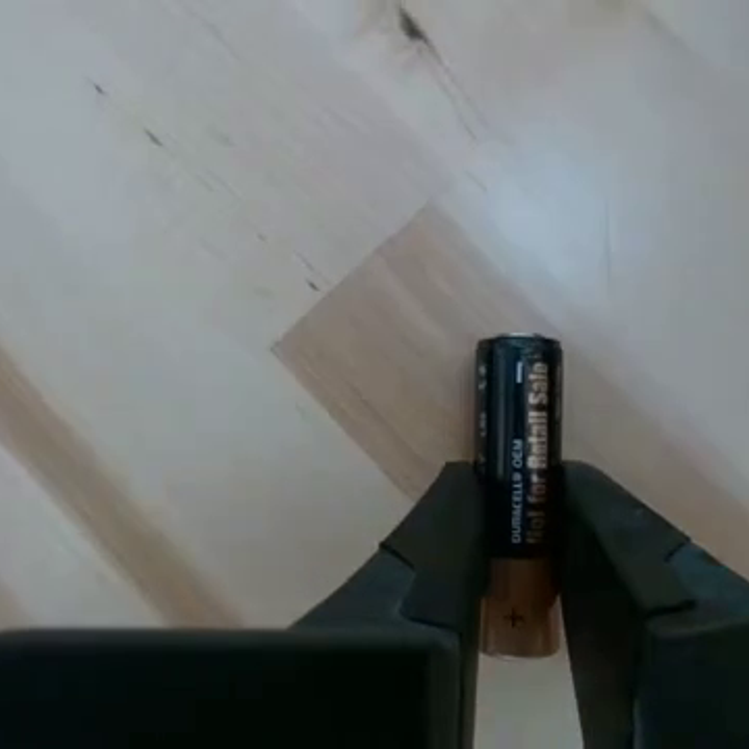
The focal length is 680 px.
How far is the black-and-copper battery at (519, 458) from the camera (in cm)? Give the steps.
Actual size ≈ 4.7 cm
Edge pixels: (519, 336), (519, 656)
Apparent size = 656 - 336 = 320 px
Distance from the camera = focal length × actual size / apparent size = 680 × 4.7 / 320 = 10.0 cm
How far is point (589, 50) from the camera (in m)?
0.12
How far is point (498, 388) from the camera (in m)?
0.10
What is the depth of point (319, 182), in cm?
11.6
